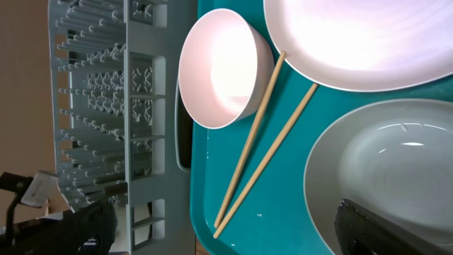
### Along the gripper's pointing direction, how far is the fingertip plane from the chopstick located at (277, 142) in cm? Digits only.
13.6

### How far left or right of the fingertips is the chopstick located at (277, 142) in cm? Digits only. Count right as positive.
5.4

